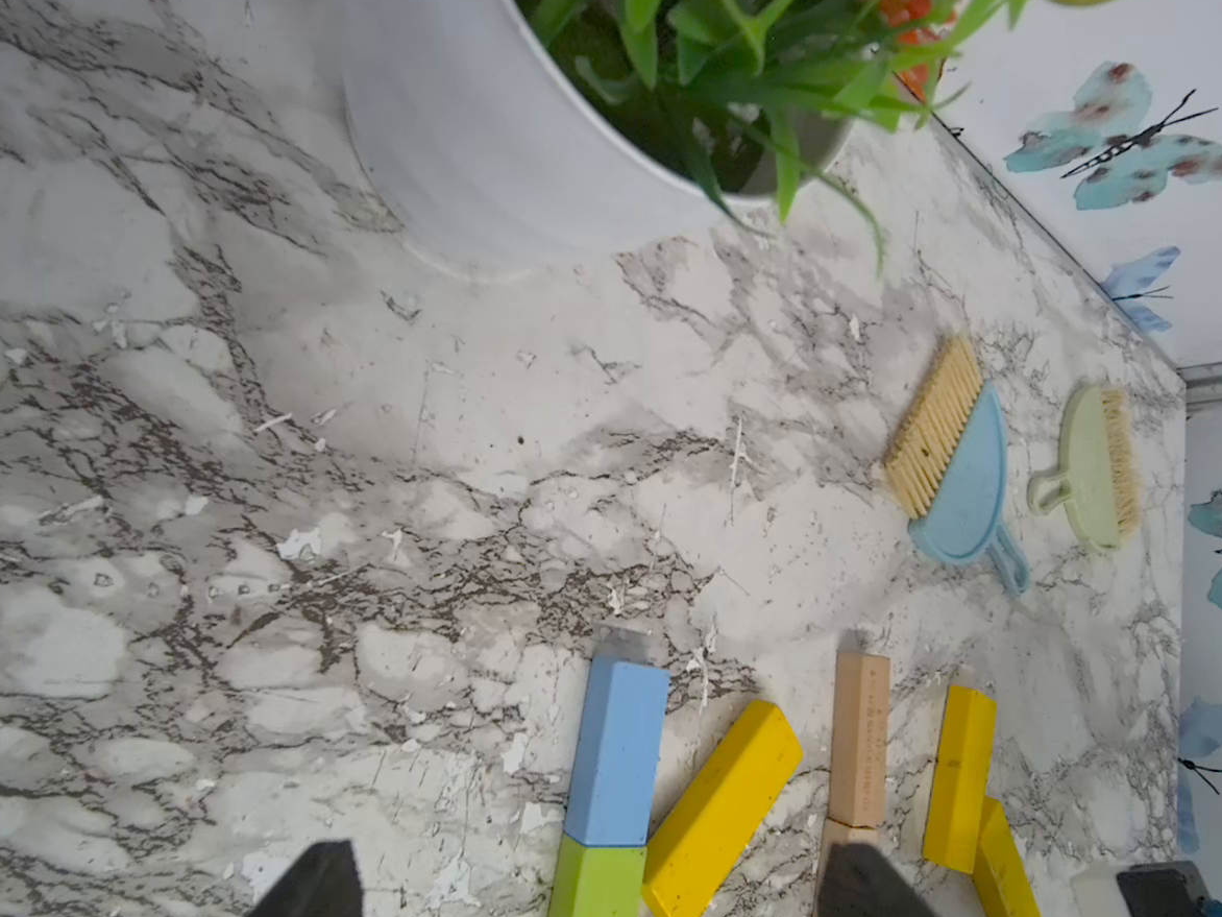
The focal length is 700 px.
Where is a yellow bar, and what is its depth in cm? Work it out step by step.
Location: (697, 845)
Endpoints: (653, 912), (782, 714)
Size in the image = sqrt((782 - 653)^2 + (912 - 714)^2) = 236 px
True size ≈ 9.3 cm
Distance from the camera = focal length * true size / size in the image = 700 * 9.3 / 236 = 27.6 cm
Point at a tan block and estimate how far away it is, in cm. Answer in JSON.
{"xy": [857, 793], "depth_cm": 34.0}
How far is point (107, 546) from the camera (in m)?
0.185
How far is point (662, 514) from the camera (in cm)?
29.5
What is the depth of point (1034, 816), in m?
0.471
